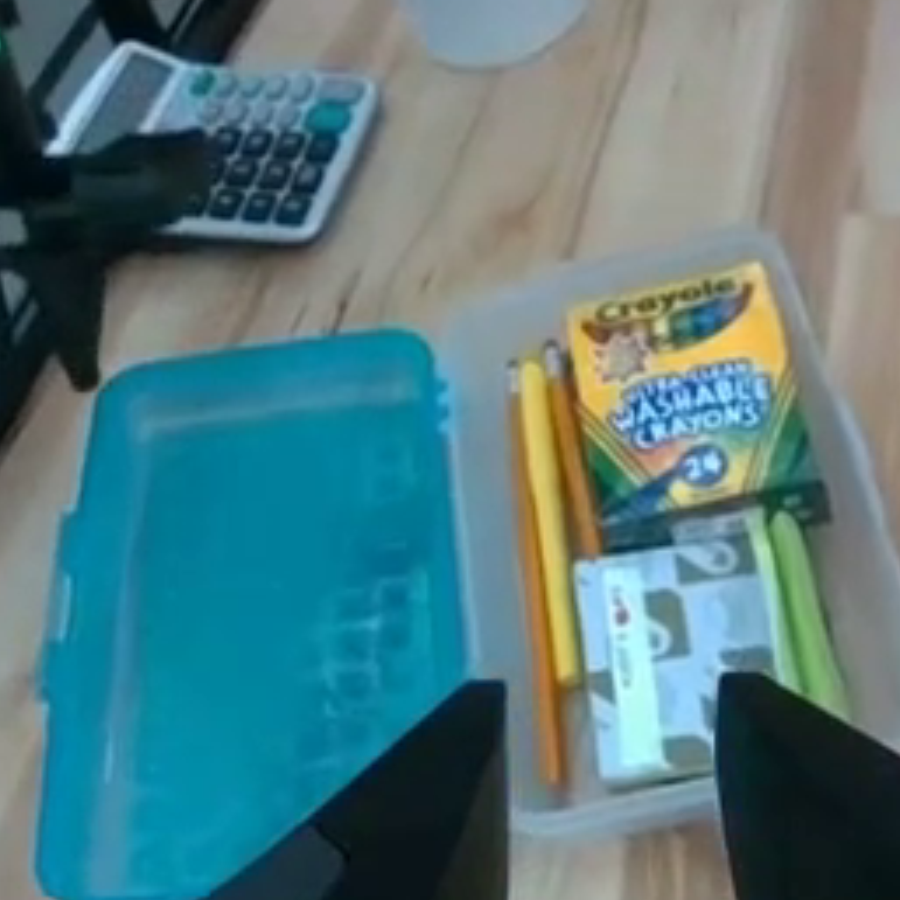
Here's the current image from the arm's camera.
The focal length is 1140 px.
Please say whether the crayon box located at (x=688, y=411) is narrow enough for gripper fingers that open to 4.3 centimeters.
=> No
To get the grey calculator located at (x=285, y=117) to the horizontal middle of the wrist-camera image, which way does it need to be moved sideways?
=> Right
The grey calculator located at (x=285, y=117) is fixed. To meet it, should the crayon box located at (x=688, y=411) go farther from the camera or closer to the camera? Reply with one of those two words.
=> Farther
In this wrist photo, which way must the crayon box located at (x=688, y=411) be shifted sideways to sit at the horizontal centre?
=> Left
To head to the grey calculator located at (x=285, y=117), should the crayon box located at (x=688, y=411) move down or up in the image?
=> Up
